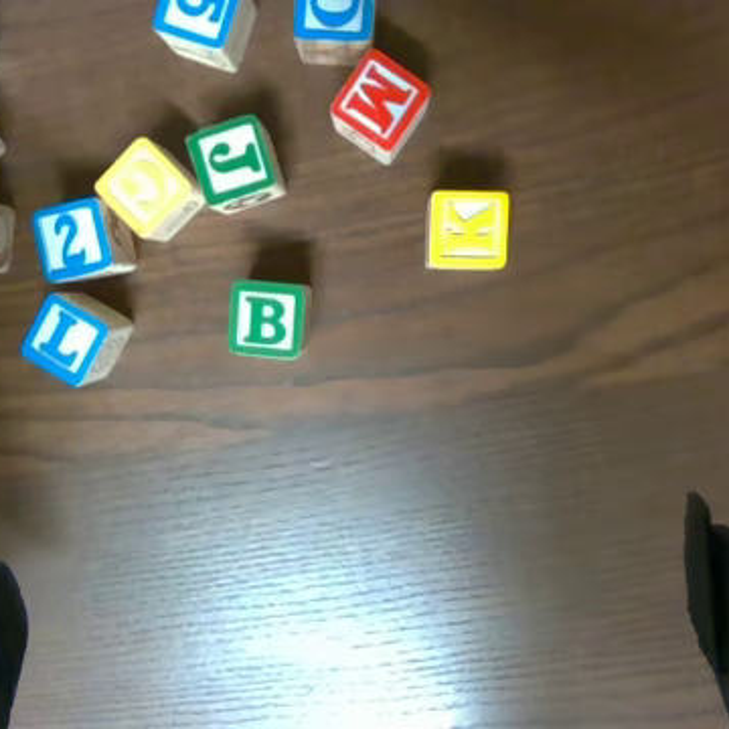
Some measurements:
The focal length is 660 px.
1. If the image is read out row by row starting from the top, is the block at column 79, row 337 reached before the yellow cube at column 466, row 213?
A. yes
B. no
B
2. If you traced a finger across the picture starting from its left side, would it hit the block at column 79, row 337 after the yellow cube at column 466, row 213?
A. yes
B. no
B
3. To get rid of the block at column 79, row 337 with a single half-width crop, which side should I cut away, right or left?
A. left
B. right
A
